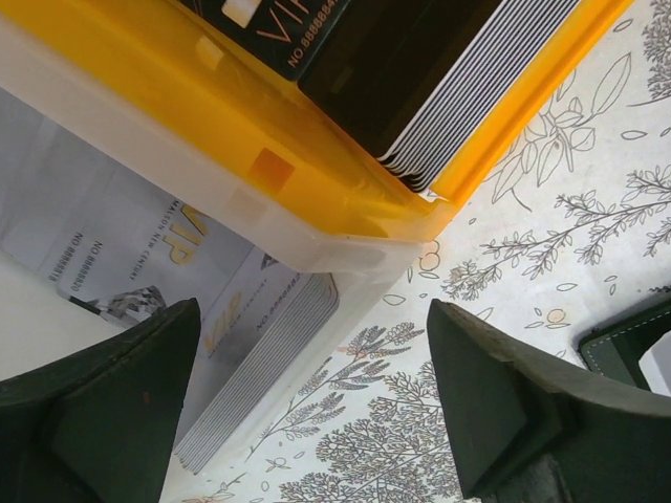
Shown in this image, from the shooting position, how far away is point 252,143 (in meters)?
0.081

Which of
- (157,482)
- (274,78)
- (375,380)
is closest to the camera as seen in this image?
(157,482)

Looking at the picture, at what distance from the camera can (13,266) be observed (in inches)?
6.86

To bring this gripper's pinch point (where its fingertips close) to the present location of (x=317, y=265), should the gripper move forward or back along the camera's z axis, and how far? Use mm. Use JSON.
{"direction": "back", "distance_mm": 54}

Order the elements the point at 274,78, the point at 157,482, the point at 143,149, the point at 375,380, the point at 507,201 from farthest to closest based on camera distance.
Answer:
the point at 375,380 > the point at 507,201 > the point at 274,78 > the point at 157,482 > the point at 143,149

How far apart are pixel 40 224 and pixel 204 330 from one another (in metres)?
0.072

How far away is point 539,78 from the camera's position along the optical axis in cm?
12.2

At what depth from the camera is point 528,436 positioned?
0.261 ft

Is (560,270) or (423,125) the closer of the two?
(423,125)

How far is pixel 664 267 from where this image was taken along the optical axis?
18.5 cm

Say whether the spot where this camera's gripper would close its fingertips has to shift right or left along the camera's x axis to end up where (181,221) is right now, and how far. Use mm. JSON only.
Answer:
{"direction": "left", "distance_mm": 49}

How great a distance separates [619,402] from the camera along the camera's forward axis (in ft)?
0.218

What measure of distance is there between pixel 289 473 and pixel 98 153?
17.5 cm

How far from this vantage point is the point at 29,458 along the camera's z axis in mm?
60

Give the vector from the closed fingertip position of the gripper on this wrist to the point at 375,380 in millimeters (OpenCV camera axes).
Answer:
(25, 38, 56)

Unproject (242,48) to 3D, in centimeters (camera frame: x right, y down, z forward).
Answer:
(-2.9, -6.3, 14.0)

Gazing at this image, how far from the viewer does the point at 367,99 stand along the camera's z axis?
0.408ft

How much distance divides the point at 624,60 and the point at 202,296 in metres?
0.171

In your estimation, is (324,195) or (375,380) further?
(375,380)

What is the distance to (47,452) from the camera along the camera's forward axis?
0.064 meters

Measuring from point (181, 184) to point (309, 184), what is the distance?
24 millimetres

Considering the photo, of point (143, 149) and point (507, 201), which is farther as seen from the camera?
point (507, 201)

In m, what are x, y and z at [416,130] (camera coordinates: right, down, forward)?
(0.019, -0.029, 0.109)

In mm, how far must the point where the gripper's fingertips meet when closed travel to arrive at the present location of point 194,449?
60

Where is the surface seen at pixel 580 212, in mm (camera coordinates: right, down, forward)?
(94, -15, 174)

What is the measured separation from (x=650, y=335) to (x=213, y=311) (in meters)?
0.181

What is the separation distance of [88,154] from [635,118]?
19.2cm
